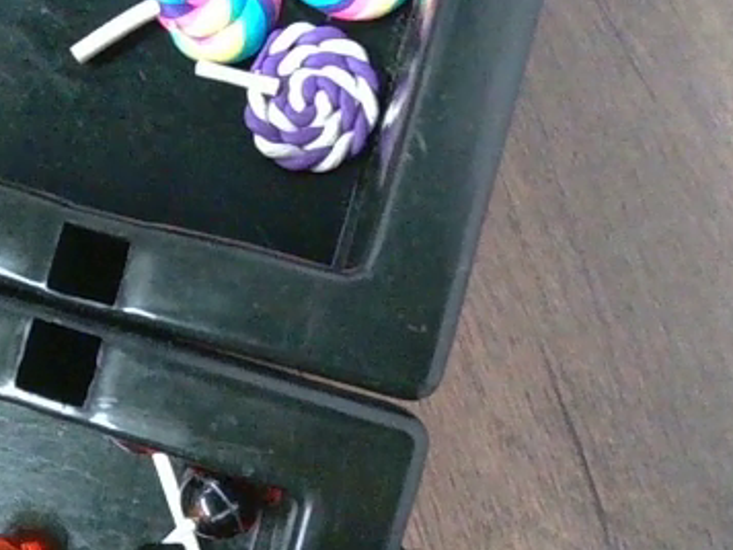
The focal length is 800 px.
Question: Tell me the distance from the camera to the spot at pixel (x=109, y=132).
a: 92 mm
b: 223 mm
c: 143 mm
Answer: c

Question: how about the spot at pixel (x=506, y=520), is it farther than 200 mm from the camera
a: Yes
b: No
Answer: b

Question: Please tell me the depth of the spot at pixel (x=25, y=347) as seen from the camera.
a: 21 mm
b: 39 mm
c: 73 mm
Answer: c

